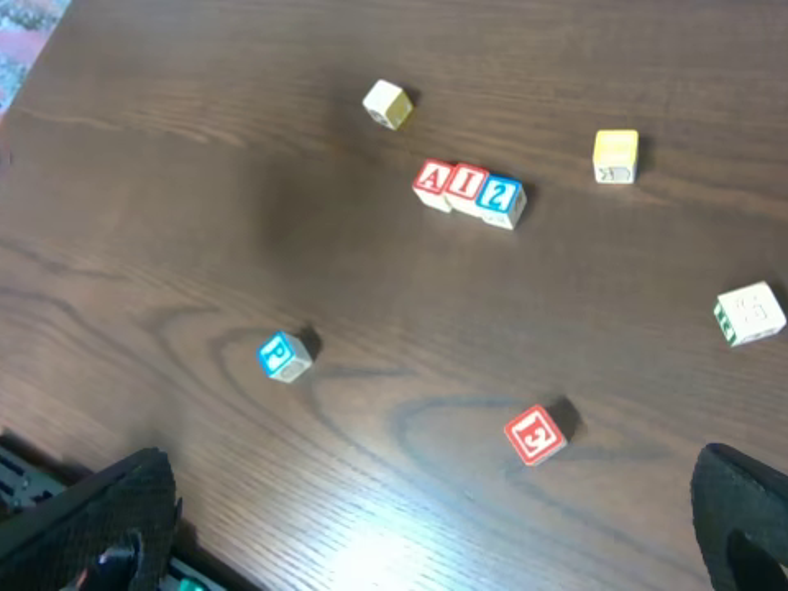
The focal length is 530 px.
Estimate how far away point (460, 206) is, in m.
0.45
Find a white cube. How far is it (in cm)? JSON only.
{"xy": [749, 314], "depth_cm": 33.9}
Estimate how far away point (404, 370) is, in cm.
44.2
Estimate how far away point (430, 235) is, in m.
0.47
